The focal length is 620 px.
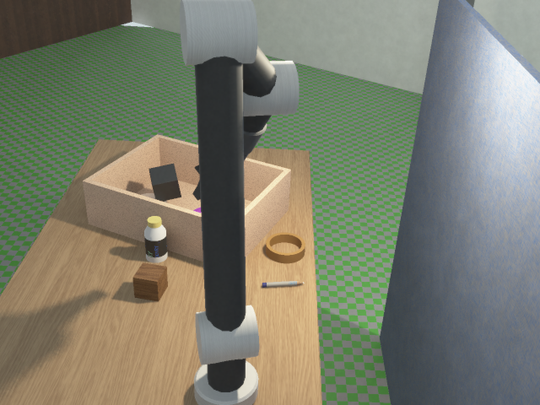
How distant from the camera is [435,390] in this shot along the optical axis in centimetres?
152.3

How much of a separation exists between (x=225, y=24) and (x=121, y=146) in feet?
3.826

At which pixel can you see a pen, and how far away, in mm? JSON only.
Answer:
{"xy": [281, 283], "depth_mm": 1337}

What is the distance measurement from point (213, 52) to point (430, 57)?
110.1cm

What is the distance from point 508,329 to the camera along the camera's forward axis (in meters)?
1.075

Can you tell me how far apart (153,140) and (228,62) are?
0.879m

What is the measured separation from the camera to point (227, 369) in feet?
3.334

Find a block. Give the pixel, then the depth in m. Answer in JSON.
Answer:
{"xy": [164, 182], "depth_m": 1.508}

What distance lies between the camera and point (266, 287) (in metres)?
1.337

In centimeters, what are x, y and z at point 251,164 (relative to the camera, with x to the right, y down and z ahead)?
(-4.6, -9.6, 158.5)

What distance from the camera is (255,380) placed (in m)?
1.066

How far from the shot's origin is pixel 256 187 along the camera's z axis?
1.612 m

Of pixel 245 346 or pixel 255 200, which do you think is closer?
pixel 245 346

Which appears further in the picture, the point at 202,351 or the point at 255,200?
the point at 255,200

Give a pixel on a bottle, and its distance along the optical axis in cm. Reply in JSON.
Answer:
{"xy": [155, 240], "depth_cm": 137.0}

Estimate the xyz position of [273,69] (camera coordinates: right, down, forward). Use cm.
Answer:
(0.6, -20.2, 93.6)

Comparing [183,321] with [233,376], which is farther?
[183,321]

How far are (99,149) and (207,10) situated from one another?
3.797 ft

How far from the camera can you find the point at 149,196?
1.575 m

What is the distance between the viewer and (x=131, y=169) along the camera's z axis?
1604mm
